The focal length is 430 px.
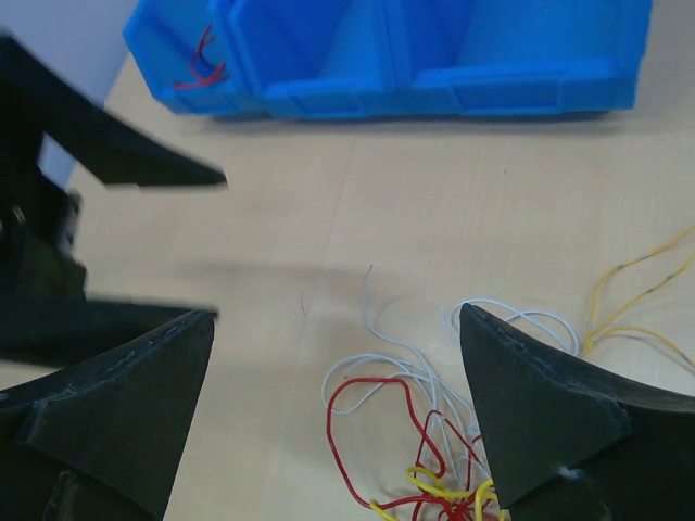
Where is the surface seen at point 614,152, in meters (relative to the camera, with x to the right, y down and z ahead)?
(0.175, -0.074, 0.281)

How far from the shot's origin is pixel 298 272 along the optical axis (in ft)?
1.208

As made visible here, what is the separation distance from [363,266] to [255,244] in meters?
0.120

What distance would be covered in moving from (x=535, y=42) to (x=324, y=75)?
20.5cm

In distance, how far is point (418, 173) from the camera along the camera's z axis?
34.8cm

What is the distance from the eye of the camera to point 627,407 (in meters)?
0.064

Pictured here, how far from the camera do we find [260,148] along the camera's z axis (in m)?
0.453

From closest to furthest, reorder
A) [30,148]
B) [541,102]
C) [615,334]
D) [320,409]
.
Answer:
[30,148], [615,334], [541,102], [320,409]

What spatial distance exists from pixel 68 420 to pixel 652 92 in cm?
35.6

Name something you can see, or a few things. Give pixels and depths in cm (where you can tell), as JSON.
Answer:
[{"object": "blue bin", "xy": [510, 87], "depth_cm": 28.1}, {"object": "cables", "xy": [434, 433]}]

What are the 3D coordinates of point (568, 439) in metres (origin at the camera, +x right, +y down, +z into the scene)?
(0.039, 0.031, 0.076)

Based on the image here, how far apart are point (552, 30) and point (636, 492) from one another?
0.367 m

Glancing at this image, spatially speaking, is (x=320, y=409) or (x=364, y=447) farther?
(x=320, y=409)

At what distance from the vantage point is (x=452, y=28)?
1.147ft

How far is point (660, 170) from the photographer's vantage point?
263 millimetres

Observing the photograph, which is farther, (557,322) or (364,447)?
(364,447)

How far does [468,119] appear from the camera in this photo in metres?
0.344

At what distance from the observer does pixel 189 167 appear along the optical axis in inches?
10.13
